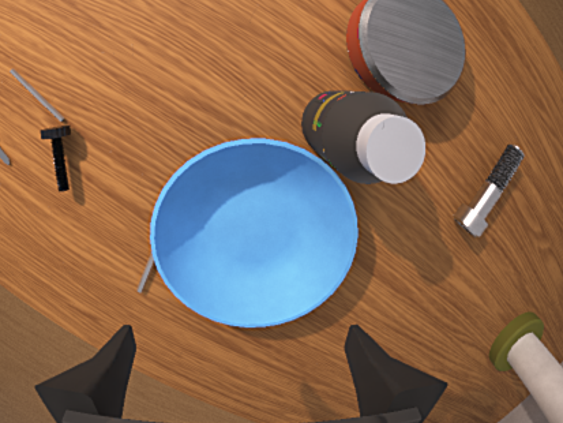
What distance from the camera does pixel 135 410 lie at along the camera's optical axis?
1628mm

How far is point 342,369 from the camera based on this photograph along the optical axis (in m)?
0.328

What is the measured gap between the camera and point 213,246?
0.834 ft

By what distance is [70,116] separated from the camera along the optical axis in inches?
8.14

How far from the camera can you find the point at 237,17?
20.0 cm

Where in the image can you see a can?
[406,44]

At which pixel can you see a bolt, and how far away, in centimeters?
(57, 153), 20.1 centimeters

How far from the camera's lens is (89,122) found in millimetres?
211

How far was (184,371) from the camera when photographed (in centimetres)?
30.7

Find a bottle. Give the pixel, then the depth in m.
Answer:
(364, 135), 0.141 m

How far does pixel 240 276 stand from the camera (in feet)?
0.866

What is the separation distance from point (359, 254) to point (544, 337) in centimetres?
39.6

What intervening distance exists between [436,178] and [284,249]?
143 millimetres

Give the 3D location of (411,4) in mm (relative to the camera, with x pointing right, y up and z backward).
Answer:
(89, 133, -177)

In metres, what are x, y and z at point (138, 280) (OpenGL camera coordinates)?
(-0.123, -0.060, -0.262)

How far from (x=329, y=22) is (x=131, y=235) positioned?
0.734 ft

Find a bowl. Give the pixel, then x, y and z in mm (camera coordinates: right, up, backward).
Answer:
(254,232), at (-21, -16, -254)

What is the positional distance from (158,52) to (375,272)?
0.821 feet
